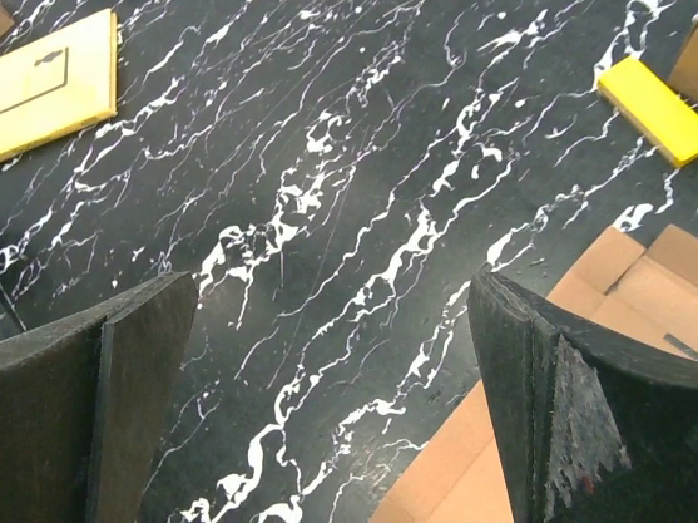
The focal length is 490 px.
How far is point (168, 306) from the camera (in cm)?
13.1
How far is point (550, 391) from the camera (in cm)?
9.3
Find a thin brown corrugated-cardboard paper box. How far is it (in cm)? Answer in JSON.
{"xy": [674, 296], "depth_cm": 31.2}
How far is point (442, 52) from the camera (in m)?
0.430
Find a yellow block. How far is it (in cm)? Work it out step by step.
Location: (674, 128)
Edges: (638, 129), (674, 93)
Apparent size = √((674 − 638)² + (129 − 93)²) = 51 px
Physical size ≈ 3.4 cm
Depth = focal length × physical size / apparent size = 490 × 3.4 / 51 = 32.7 cm
